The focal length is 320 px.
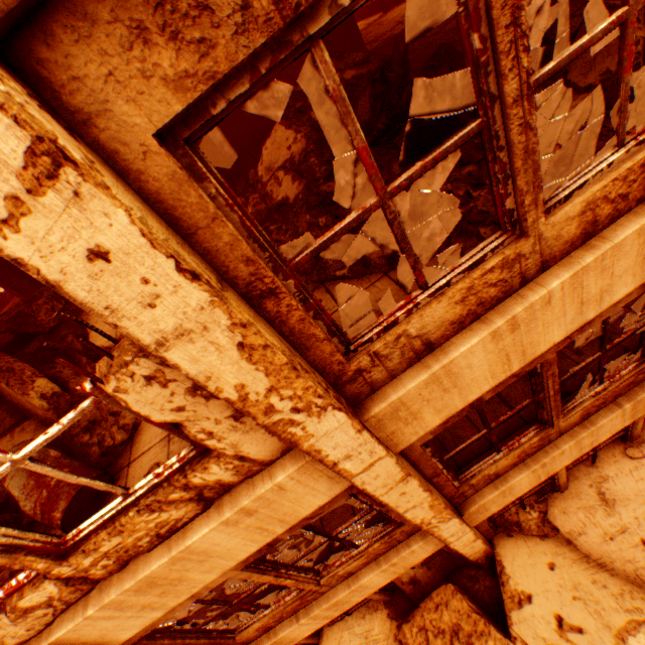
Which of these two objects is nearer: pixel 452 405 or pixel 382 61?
pixel 452 405

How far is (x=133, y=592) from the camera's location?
2.48 metres

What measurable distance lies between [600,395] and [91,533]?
5210mm

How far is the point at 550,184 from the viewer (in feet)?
8.77

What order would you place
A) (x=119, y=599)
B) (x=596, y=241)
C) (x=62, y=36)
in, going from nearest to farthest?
(x=62, y=36) → (x=596, y=241) → (x=119, y=599)

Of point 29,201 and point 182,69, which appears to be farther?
point 182,69

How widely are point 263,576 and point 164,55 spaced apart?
430cm

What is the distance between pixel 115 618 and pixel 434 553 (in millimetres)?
4878

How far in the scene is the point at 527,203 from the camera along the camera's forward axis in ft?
6.08

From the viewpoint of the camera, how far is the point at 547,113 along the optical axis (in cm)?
288

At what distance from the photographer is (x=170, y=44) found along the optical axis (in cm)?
102

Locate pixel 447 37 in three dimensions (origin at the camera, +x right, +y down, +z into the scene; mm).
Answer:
(2696, -6118, 6930)

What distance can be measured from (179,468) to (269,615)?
11.5ft

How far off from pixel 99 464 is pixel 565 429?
5566 millimetres

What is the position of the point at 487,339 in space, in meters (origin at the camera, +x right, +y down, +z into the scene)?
(1.14, 0.11, 2.22)

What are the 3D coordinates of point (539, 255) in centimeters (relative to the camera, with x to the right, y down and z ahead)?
(143, -44, 213)

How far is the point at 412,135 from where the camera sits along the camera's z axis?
3.26 metres

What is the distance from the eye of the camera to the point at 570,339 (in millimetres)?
2865

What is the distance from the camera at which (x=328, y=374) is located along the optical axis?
207cm

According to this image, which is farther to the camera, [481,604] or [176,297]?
[481,604]

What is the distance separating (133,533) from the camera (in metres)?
2.30

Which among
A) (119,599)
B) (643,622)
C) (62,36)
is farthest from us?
(643,622)

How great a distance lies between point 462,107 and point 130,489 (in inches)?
169
